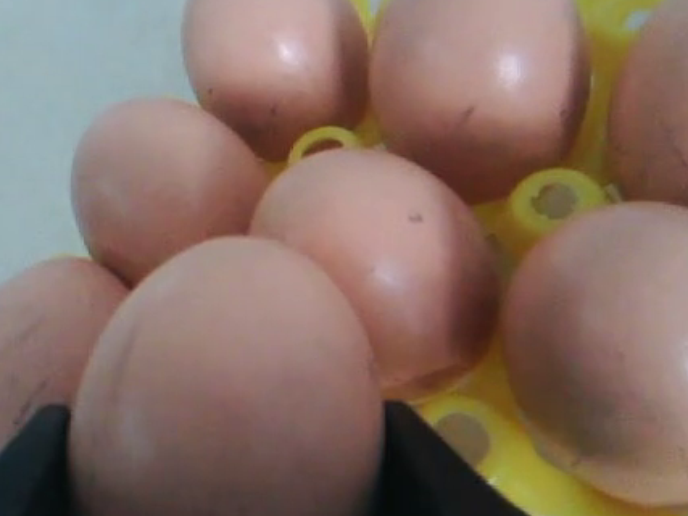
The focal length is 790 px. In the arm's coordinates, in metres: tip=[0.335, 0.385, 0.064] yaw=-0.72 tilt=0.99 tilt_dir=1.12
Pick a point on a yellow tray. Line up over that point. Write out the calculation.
Yellow tray: at (551, 195)
Where the gripper would land: (222, 459)
Error right in the picture ≈ 0.057 m
Error up in the picture ≈ 0.050 m
Picture right, in the arm's axes = (cos(yaw), sin(yaw)) = (cos(-0.72), sin(-0.72)) = (0.752, -0.659)
Picture up, in the arm's axes = (-sin(yaw), cos(yaw)) = (0.659, 0.752)
Move = error right * picture right + error up * picture up = 0.057 * (0.752, -0.659) + 0.050 * (0.659, 0.752) = (0.076, 0.000) m
Target = tip + move = (0.335, 0.385) + (0.076, 0.000) = (0.411, 0.385) m
Length of the move = sqrt(0.076^2 + 0.000^2) = 0.076 m
Lined up already (within 0.02 m)? 0.076 >= 0.02, so no
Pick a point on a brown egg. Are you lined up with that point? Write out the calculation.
Brown egg: at (226, 452)
Where the gripper would land: (222, 459)
Error right in the picture ≈ 0.011 m
Error up in the picture ≈ -0.009 m
Picture right, in the arm's axes = (cos(yaw), sin(yaw)) = (cos(-0.72), sin(-0.72)) = (0.752, -0.659)
Picture up, in the arm's axes = (-sin(yaw), cos(yaw)) = (0.659, 0.752)
Move = error right * picture right + error up * picture up = 0.011 * (0.752, -0.659) + (-0.009) * (0.659, 0.752) = (0.002, -0.014) m
Target = tip + move = (0.335, 0.385) + (0.002, -0.014) = (0.337, 0.371) m
Length of the move = sqrt(0.002^2 + (-0.014)^2) = 0.014 m
Lined up (within 0.02 m)? 0.014 < 0.02, so yes
